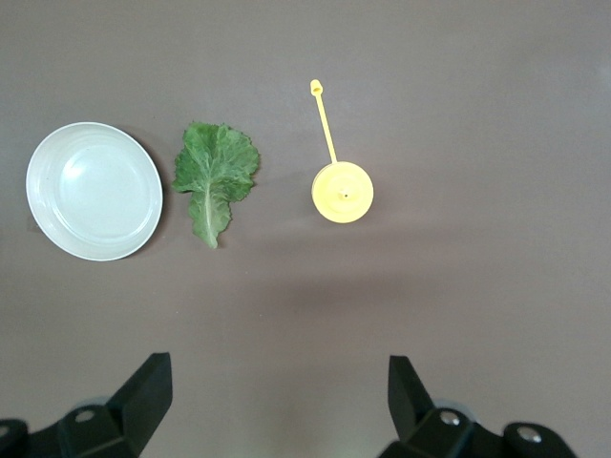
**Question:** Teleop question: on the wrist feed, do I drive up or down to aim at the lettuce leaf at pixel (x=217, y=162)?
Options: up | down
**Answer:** up

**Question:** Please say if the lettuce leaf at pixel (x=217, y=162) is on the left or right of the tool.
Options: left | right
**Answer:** left

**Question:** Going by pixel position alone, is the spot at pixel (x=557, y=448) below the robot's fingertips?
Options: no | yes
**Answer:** yes

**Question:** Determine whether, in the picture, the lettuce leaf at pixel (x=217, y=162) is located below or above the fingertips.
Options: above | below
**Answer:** above

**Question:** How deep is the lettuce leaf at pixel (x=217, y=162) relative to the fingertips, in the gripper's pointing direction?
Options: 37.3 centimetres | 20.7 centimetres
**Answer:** 37.3 centimetres

